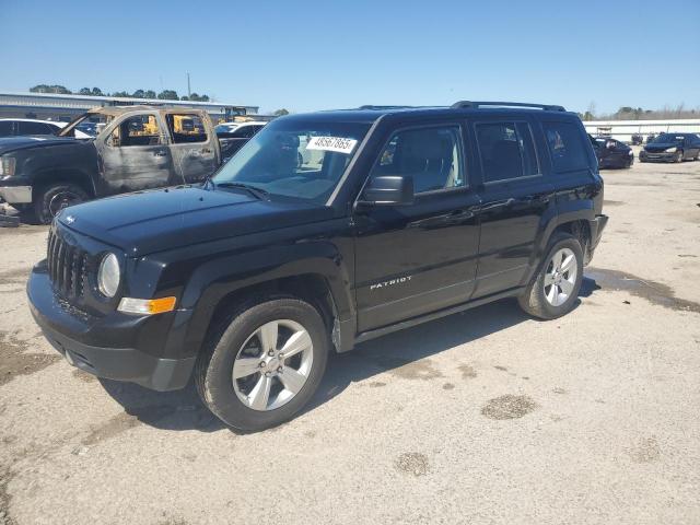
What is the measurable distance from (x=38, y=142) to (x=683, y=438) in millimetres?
9496

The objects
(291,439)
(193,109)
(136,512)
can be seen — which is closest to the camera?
(136,512)

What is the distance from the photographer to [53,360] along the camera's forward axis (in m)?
4.29

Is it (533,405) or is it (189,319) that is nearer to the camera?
(189,319)

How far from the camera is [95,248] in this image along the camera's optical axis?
3.02 metres

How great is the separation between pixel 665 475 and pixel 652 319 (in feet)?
9.27

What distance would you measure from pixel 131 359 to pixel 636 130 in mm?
80307

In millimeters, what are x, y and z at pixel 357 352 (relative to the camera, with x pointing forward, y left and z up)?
(4582, -59, -749)

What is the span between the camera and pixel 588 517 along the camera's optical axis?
2658mm

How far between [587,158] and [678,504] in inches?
143

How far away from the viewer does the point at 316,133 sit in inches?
161

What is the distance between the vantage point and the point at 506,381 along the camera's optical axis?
4090mm

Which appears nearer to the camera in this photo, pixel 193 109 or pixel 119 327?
pixel 119 327

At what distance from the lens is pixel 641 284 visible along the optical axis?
21.9 feet

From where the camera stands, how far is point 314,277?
136 inches

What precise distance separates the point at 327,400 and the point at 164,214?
1624mm

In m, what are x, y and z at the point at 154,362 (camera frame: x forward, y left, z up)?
(2.93, 1.03, -0.53)

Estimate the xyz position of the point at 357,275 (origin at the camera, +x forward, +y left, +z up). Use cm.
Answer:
(359, -5, -8)

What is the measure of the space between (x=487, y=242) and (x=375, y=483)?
2.22 m

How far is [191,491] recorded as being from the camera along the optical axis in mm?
2820

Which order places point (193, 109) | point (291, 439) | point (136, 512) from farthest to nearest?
point (193, 109), point (291, 439), point (136, 512)

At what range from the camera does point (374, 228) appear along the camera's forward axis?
3.62 meters
